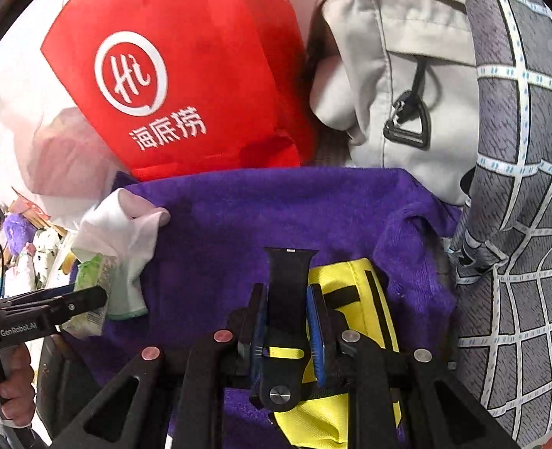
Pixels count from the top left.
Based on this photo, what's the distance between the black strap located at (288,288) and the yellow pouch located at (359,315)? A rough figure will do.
40 mm
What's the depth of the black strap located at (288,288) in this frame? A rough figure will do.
122 mm
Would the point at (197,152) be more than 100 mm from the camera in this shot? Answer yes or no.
Yes
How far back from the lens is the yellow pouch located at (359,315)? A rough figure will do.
110 mm
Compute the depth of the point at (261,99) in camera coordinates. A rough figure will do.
151 mm
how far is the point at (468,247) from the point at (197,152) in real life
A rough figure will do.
219 mm
